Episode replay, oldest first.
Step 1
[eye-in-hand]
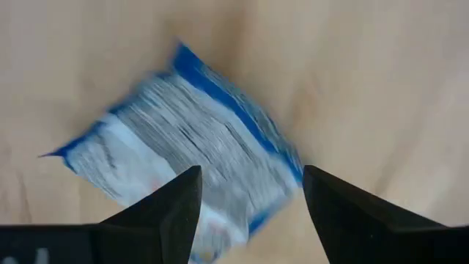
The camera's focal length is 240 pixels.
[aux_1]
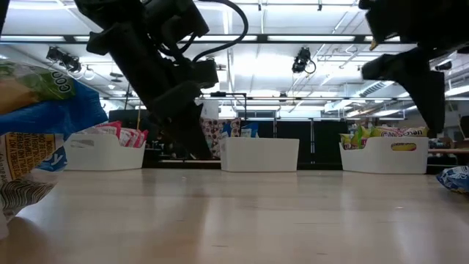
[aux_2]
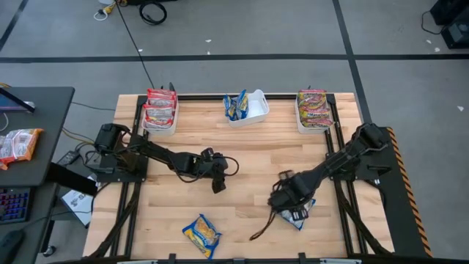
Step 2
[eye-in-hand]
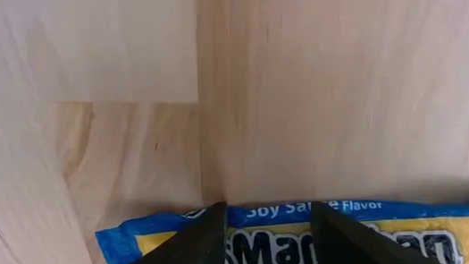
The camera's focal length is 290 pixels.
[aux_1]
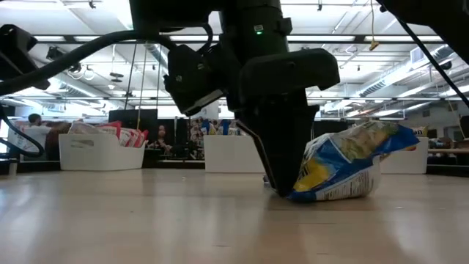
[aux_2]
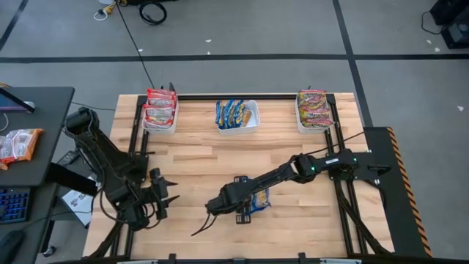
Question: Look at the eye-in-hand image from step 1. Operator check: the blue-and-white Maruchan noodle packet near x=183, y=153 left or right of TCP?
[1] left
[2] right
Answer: 1

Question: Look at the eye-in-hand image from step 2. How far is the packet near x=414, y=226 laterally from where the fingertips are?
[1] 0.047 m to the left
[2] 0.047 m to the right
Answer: 2

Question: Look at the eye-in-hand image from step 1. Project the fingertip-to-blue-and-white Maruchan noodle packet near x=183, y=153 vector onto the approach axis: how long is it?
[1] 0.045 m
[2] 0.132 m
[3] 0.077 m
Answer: 1

